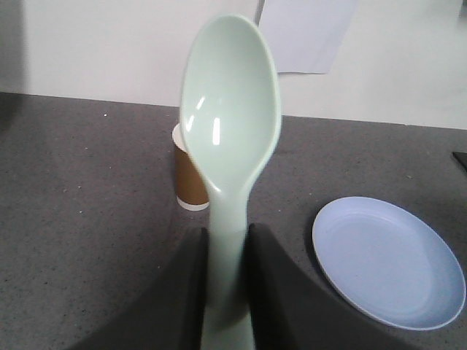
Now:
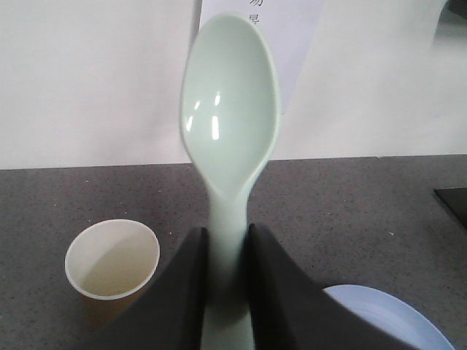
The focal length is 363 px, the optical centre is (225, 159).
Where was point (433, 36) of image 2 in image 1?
[457, 18]
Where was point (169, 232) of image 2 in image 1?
hidden
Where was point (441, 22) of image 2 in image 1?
[463, 6]
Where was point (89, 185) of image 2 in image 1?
[168, 117]
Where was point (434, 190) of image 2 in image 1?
[452, 153]
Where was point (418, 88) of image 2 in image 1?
[443, 63]
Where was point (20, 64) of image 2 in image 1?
[135, 14]
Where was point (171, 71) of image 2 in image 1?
hidden
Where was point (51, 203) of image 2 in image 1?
[141, 124]
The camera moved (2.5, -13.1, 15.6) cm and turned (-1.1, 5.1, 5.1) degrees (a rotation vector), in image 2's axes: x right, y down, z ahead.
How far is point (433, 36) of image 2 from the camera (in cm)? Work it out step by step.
Same point in image 1: (457, 18)
Lens distortion: small
Without the rotation = (457, 18) rotated by (1.1, -5.1, -5.1) degrees = (403, -1)
Disparity in y = -1 - 36 = -37 px
Pixels from centre = -1 - 159 = -160 px
Depth = (focal length * move down - pixels from centre * move ahead) / disparity = (363 * (-13.1) - (-160) * 15.6) / (-37) = (-4755.3 - (-2496)) / (-37) = -2259.3 / (-37) = 61.1 cm
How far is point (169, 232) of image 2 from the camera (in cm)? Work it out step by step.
Same point in image 1: hidden, so can't triangulate
Estimated depth ≈ 54.4 cm
